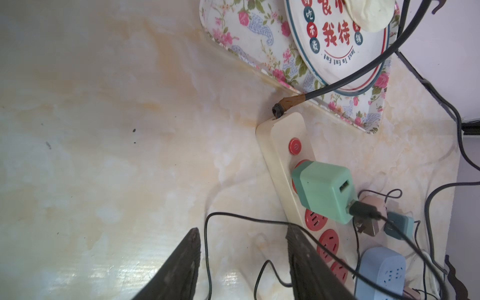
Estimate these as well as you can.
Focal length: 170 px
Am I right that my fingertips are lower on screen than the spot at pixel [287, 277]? no
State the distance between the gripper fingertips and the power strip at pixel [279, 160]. 9 cm
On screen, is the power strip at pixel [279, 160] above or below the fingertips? above
